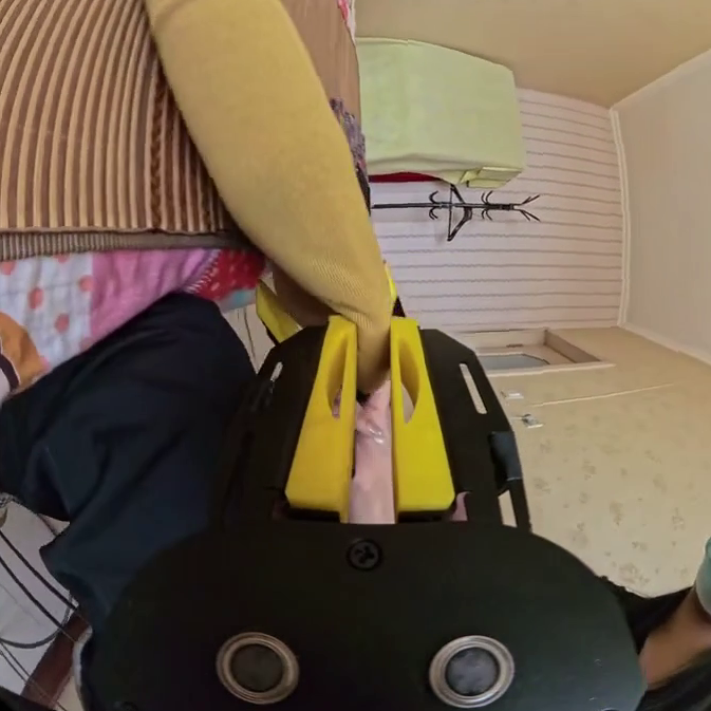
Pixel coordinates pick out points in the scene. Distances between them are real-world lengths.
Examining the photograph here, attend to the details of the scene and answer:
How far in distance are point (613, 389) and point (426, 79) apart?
7.741 ft

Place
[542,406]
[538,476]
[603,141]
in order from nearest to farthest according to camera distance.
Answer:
[538,476], [542,406], [603,141]

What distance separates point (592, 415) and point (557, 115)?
2702mm

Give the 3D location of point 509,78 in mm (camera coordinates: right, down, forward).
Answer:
(1183, -2149, 1499)

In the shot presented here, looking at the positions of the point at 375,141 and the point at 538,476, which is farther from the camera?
the point at 375,141

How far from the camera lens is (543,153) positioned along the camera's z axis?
1.954 meters

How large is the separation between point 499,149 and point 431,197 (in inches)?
25.89

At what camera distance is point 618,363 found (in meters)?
1.586

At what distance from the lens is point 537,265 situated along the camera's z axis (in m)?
2.331

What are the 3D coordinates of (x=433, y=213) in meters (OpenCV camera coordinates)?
(0.615, -1.117, 2.158)

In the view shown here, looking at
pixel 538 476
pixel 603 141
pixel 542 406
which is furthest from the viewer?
pixel 603 141

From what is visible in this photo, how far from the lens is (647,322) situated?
6.495 feet

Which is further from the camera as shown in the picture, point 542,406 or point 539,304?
point 539,304

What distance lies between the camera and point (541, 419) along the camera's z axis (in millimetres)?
1183

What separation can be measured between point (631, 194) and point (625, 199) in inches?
3.02

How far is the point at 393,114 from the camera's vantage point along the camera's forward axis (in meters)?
1.614

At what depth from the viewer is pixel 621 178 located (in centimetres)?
190.7

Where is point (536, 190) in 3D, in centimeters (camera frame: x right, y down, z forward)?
(159.1, -143.1, 208.6)

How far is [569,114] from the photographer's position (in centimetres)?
176.8

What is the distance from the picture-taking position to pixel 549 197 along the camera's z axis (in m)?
2.093

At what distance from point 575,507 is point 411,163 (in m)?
2.217

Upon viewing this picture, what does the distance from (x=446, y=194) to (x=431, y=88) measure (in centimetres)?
84.3

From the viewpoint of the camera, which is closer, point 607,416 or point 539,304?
point 607,416
